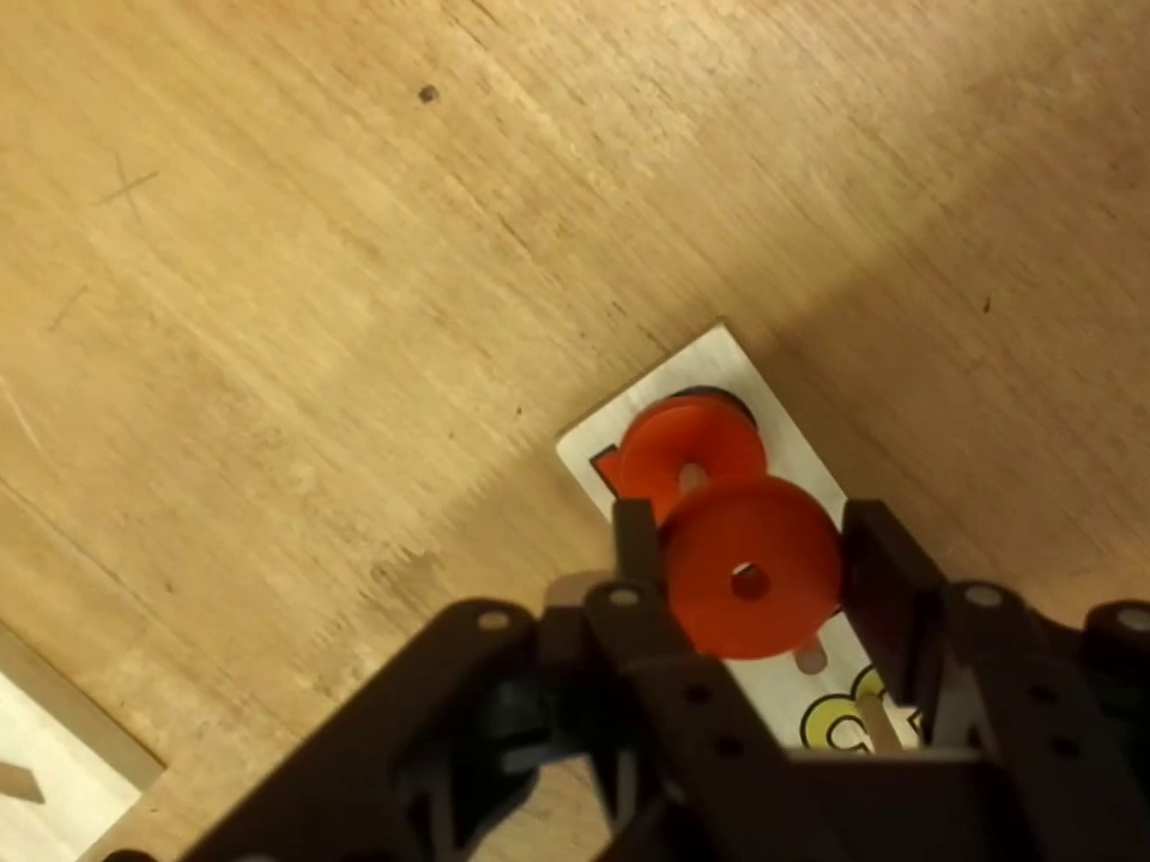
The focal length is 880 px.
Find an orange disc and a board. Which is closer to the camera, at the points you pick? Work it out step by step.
Orange disc: pixel (746, 534), depth: about 16.0 cm
Board: pixel (825, 708), depth: about 24.8 cm
Comparison: 16.0 < 24.8
Answer: orange disc
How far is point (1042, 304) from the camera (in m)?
0.22
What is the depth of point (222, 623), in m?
0.26
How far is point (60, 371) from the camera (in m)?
0.24
